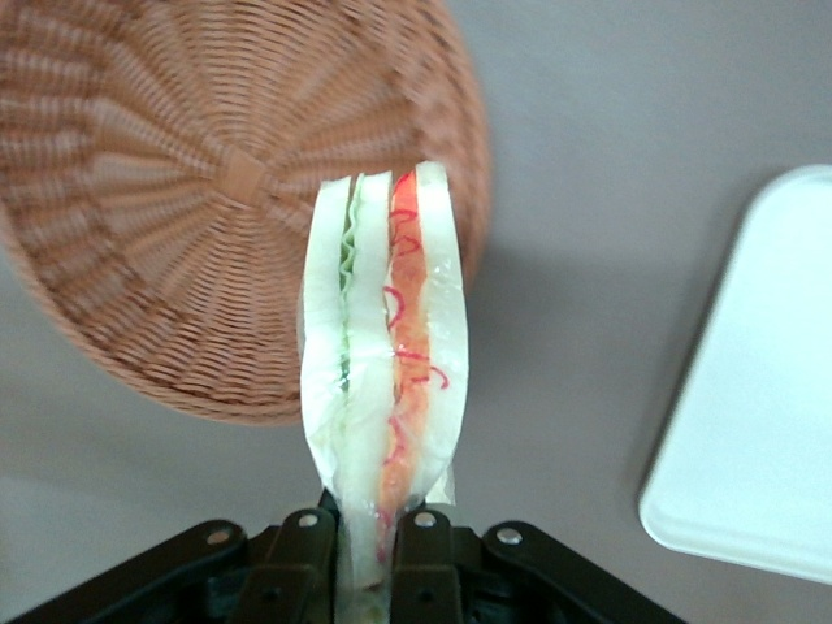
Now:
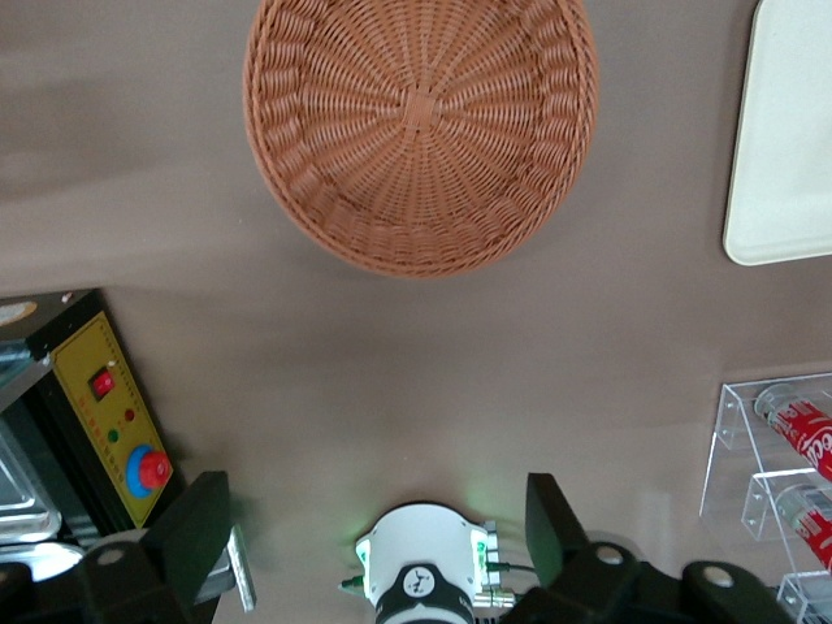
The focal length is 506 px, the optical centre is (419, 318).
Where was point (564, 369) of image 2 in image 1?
hidden
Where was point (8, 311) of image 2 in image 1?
out of view
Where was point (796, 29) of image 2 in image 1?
[801, 252]
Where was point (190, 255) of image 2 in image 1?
out of view
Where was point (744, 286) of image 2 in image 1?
[658, 570]
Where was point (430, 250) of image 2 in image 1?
[211, 374]
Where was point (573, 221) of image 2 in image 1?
hidden
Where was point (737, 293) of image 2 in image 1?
[646, 575]
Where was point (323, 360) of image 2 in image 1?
[68, 459]
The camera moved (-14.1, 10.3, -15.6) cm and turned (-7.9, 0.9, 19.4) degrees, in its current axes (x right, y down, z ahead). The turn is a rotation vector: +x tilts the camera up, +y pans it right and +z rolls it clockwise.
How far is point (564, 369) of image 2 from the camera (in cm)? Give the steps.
Same point in image 1: hidden, so can't triangulate
Depth ≈ 60.1 cm
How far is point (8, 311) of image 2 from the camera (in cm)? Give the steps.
Same point in image 1: out of view, so can't triangulate
Depth ≈ 49.9 cm
